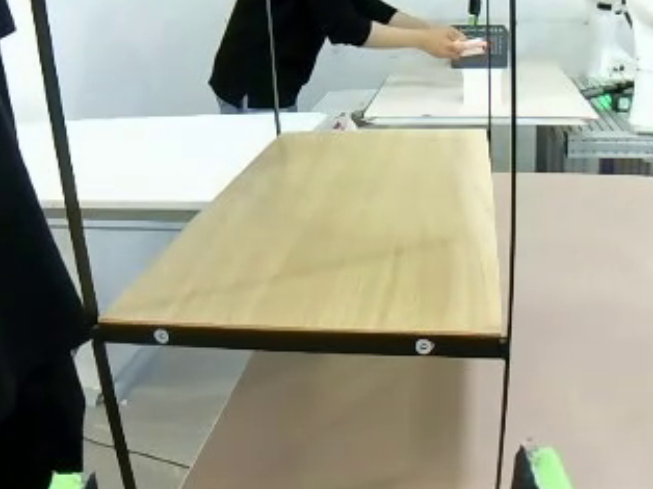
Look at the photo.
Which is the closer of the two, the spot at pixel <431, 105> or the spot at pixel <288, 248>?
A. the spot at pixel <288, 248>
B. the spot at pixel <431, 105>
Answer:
A
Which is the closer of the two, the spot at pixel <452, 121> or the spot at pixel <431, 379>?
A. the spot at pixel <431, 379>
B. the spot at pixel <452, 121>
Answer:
A
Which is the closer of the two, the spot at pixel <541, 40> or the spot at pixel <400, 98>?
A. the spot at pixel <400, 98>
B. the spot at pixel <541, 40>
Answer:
A
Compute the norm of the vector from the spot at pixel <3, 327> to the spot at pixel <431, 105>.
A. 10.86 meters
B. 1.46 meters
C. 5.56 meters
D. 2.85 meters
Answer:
B
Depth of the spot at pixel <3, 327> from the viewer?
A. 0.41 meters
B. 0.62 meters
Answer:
B
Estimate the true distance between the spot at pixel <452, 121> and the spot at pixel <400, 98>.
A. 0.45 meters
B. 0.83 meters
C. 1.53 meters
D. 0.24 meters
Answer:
D
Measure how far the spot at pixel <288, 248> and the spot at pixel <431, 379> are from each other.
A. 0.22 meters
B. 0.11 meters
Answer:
A
